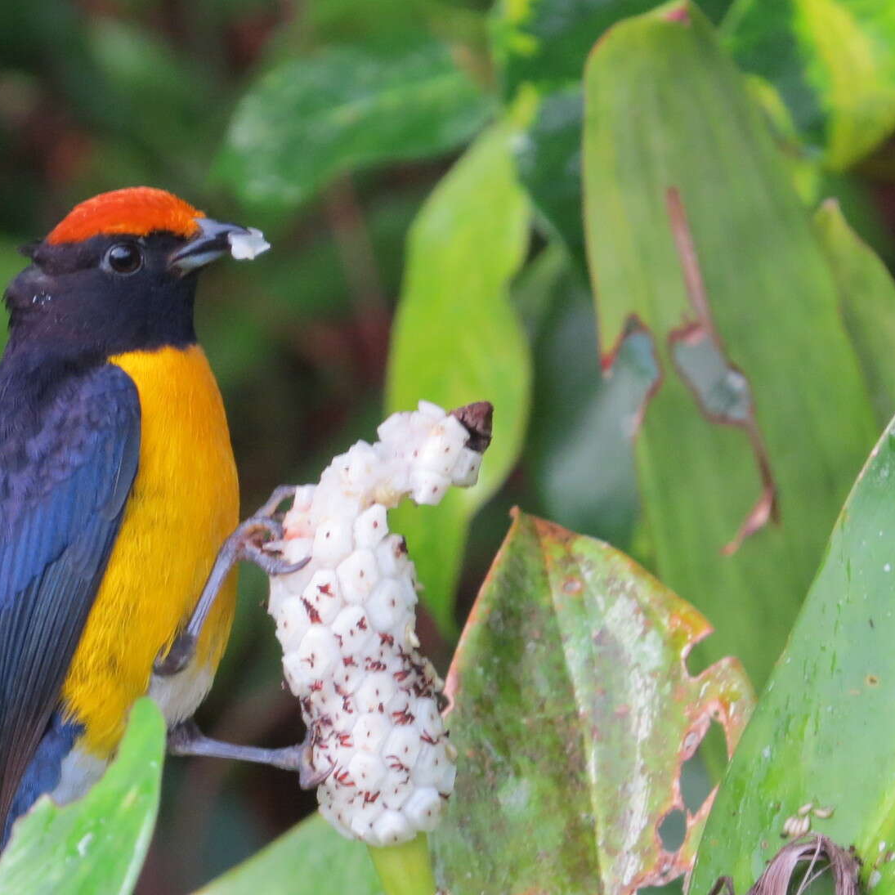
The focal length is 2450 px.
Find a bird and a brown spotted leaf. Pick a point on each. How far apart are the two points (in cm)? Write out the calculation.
Bird: pixel (102, 503), depth ~ 39.5 cm
Brown spotted leaf: pixel (579, 769), depth ~ 29.2 cm
Gap in the image plane ~ 6.9 cm
Depth gap = 39.5 - 29.2 = 10.3 cm
Total distance = sqrt(gap in the image plane**2 + depth gap**2) = sqrt(6.9**2 + 10.3**2) = 12.4 cm
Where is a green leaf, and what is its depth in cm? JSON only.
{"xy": [720, 331], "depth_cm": 31.5}
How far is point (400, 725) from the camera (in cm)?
27.2
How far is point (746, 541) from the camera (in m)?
0.315
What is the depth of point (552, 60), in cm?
38.4
